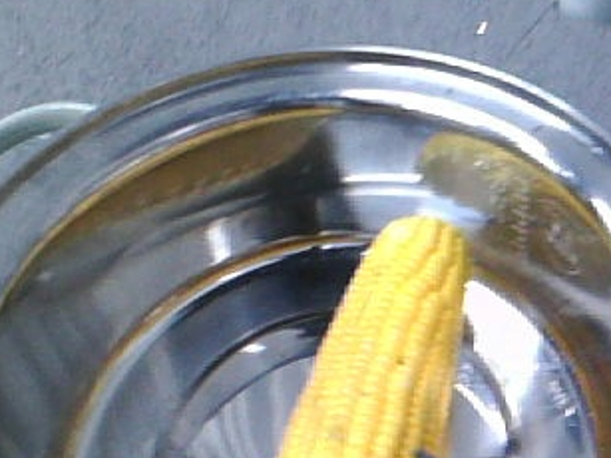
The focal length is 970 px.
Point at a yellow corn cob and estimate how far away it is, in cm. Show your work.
Pixel: (373, 405)
Endpoints: (301, 396), (443, 455)
Apparent size = sqrt((443 - 301)^2 + (455 - 396)^2) = 154 px
Physical size ≈ 5.0 cm
Depth = focal length * physical size / apparent size = 970 * 5.0 / 154 = 31.5 cm
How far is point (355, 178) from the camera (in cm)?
38.7
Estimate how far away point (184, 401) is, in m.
0.38
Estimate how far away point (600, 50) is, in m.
0.57
